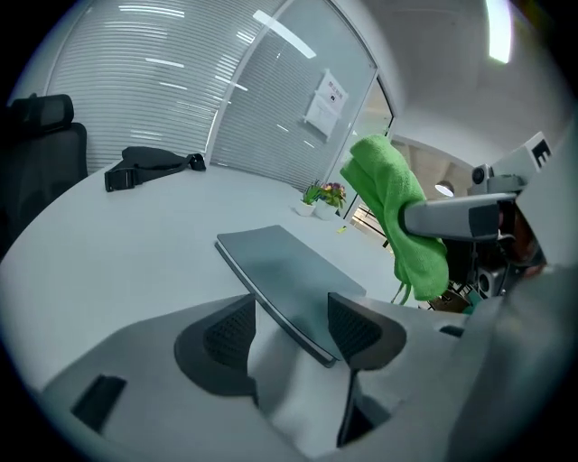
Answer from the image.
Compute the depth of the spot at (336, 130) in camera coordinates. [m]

1.027 metres

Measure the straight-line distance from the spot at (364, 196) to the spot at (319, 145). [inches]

45.4 inches

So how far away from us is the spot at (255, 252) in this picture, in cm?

18.8 centimetres

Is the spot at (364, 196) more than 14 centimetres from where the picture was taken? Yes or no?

no

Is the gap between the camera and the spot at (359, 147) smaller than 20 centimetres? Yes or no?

yes

